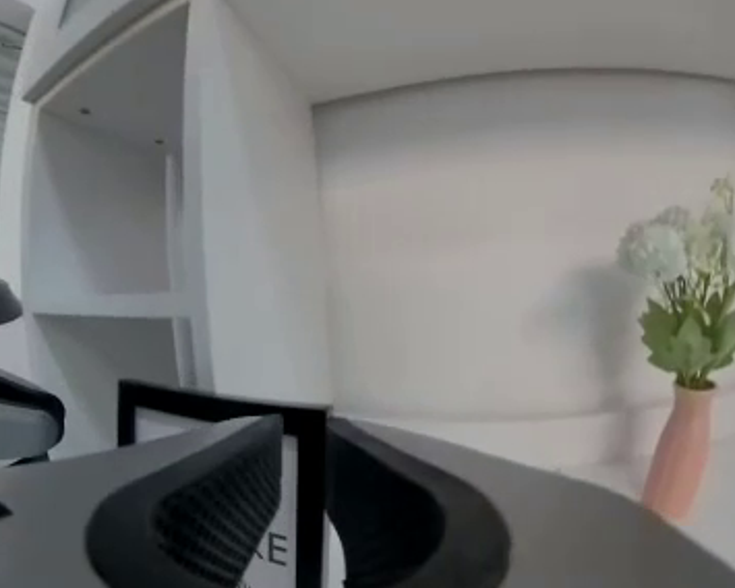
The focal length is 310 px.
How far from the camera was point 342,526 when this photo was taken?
3.79 inches

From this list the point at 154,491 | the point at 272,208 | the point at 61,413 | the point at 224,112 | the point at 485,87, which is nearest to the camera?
the point at 154,491

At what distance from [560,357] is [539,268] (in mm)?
113

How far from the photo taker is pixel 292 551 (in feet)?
0.503

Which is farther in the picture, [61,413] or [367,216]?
[367,216]

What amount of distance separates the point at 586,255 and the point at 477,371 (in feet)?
0.640

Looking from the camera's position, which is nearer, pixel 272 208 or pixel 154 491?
pixel 154 491

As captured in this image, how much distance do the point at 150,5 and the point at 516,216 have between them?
0.435 meters

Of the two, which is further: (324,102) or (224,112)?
(324,102)

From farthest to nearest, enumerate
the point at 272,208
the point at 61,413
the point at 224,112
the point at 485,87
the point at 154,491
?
1. the point at 485,87
2. the point at 272,208
3. the point at 224,112
4. the point at 61,413
5. the point at 154,491

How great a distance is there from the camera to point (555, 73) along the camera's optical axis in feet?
1.082

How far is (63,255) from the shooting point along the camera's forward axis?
0.263 meters

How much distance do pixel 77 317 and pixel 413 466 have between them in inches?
16.22

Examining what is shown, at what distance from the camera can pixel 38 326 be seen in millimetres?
232

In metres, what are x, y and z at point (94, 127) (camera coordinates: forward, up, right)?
(0.281, 0.219, -0.352)

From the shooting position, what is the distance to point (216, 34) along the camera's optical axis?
170 mm

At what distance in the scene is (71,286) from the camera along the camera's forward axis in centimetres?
27.5

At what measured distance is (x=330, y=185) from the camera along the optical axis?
40.5 cm

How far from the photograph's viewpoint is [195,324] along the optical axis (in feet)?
0.570

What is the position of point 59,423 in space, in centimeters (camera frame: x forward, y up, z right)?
(12.1, -8.0, -17.2)

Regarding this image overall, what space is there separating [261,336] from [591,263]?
38.2 cm

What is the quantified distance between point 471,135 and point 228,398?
1.277 feet

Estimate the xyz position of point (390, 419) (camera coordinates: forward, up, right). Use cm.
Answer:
(41.1, -16.8, 3.3)
